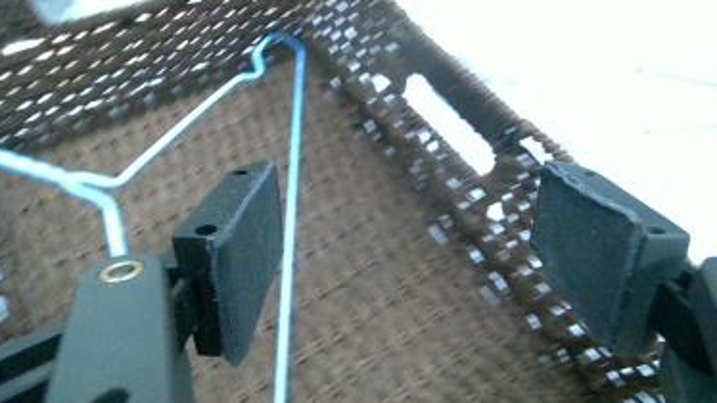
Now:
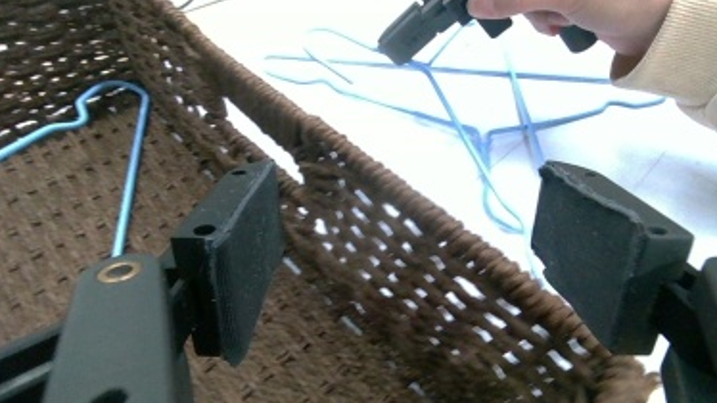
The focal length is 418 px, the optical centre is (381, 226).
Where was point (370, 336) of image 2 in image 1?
[511, 308]
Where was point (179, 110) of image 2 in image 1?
[345, 73]
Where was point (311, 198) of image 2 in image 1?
[494, 187]
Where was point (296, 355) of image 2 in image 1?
[445, 317]
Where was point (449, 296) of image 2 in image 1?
hidden
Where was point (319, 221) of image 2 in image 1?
[495, 206]
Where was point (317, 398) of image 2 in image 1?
[464, 355]
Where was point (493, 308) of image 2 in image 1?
hidden
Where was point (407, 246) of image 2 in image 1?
hidden
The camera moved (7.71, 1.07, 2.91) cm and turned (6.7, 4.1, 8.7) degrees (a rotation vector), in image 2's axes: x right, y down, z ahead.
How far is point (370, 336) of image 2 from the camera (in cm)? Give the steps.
Match in image 1: (511, 308)
Lens distortion: small
Corrected for the turn = (511, 308) rotated by (-6.7, -4.1, -8.7) degrees = (497, 339)
Parallax in x = 497 - 370 = 127 px
Pixels from centre = 497 - 381 = 116 px
Depth = (focal length × move right - pixels from centre × move ahead) / parallax = (418 × 7.71 - 116 × 2.91) / 127 = (3222.78 - 337.56) / 127 = 2885.22 / 127 = 22.7 cm
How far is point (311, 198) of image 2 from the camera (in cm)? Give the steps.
Match in image 1: (494, 187)
Lens distortion: small
Corrected for the turn = (494, 187) rotated by (-6.7, -4.1, -8.7) degrees = (459, 222)
Parallax in x = 459 - 311 = 148 px
Pixels from centre = 459 - 381 = 78 px
Depth = (focal length × move right - pixels from centre × move ahead) / parallax = (418 × 7.71 - 78 × 2.91) / 148 = (3222.78 - 226.98) / 148 = 2995.8 / 148 = 20.2 cm
